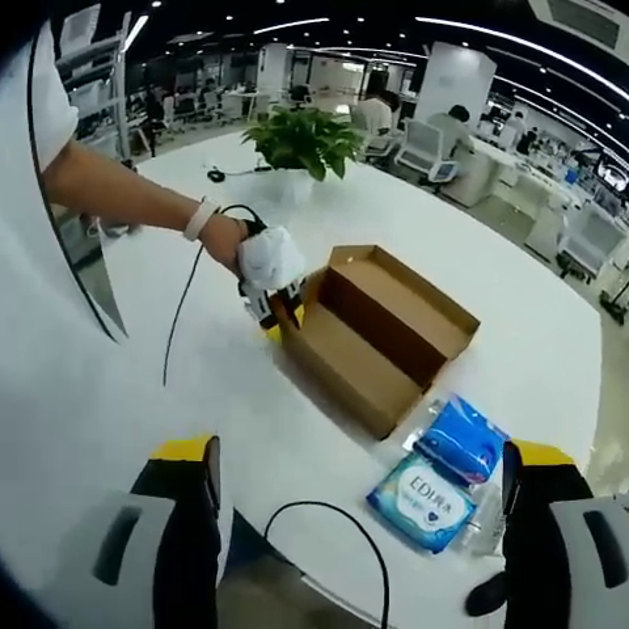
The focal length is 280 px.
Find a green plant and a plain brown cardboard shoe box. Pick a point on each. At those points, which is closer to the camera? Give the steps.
Green plant: pixel (302, 138), depth ≈ 67.6 cm
Plain brown cardboard shoe box: pixel (380, 330), depth ≈ 50.7 cm
Depths: 50.7 < 67.6
Closer: plain brown cardboard shoe box
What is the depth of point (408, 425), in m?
0.439
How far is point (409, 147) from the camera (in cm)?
245.5
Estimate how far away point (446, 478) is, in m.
0.375
